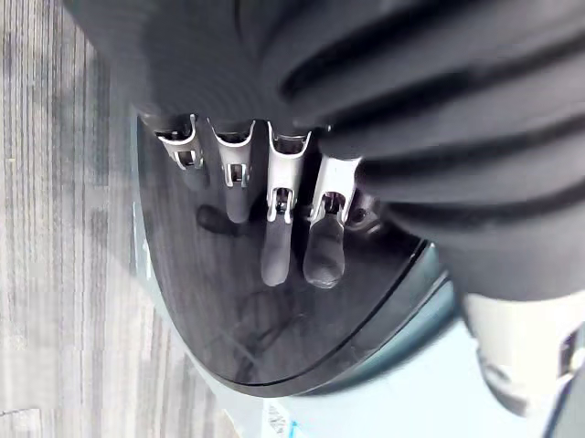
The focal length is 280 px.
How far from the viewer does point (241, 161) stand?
13.8 centimetres

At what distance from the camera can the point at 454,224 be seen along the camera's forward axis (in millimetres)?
66

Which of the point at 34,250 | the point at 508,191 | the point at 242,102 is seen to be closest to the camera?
the point at 508,191

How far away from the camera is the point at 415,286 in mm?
114

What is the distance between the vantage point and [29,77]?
52.6cm

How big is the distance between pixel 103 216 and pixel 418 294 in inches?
29.25

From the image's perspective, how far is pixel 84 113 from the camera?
587 millimetres

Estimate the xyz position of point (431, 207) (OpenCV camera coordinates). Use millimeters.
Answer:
(33, -5, 69)

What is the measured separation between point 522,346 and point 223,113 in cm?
11.0

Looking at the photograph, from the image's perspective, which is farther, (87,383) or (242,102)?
(87,383)

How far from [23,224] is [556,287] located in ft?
2.659

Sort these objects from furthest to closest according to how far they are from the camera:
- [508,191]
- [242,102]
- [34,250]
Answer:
[34,250] > [242,102] > [508,191]

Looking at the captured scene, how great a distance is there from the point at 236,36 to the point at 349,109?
0.031m

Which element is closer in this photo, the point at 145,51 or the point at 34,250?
the point at 145,51

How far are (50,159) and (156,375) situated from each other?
2.120ft

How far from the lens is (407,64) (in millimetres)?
51

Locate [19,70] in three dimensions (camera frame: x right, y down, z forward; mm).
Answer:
(-533, -299, 516)

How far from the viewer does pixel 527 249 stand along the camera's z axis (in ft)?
0.200

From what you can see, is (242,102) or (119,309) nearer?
(242,102)

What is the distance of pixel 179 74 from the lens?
2.93 inches

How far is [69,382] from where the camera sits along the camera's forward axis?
0.700 m

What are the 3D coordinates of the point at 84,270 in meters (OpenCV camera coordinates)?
(-0.511, 0.102, 0.659)
